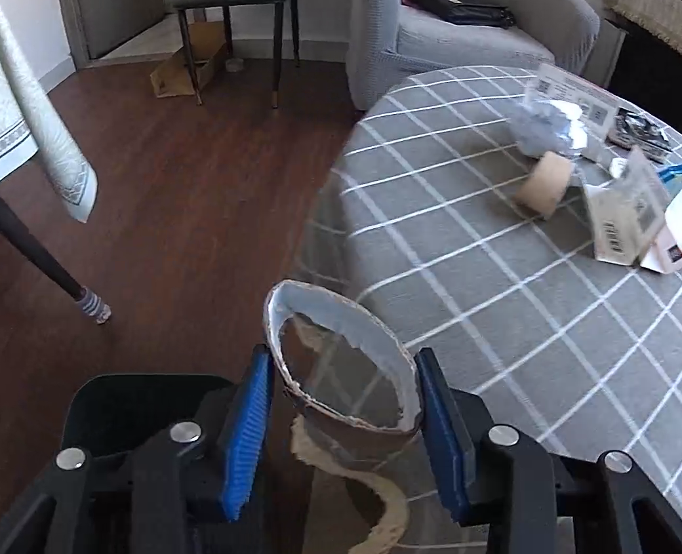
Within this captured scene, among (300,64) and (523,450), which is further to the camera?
(300,64)

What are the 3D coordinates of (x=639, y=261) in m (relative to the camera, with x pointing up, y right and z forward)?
(0.007, 0.183, 0.199)

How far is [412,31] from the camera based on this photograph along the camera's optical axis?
2.966 ft

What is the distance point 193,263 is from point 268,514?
552 millimetres

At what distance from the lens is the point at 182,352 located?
72.4 centimetres

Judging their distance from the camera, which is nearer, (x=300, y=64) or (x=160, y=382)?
(x=160, y=382)

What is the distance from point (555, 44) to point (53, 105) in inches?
81.16

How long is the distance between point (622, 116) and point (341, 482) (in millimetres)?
621

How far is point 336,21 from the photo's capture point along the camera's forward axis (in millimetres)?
1416

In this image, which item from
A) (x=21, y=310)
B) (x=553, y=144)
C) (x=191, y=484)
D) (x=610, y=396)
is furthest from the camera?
(x=21, y=310)

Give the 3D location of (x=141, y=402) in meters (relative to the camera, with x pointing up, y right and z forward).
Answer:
(-0.159, -0.246, 0.441)

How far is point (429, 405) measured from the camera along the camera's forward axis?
98 mm

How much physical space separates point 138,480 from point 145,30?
9.245 ft

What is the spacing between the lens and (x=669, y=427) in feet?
0.446

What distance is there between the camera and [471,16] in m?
0.985

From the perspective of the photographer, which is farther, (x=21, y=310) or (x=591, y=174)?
(x=21, y=310)

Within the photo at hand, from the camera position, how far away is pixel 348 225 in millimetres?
210

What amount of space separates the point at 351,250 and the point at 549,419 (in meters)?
0.122

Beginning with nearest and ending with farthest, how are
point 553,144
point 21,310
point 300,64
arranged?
point 553,144
point 21,310
point 300,64

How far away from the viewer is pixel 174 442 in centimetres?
7.4

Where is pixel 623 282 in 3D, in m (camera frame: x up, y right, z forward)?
(-0.006, 0.164, 0.192)

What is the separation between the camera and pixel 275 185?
1.036m

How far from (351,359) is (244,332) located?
0.615 metres
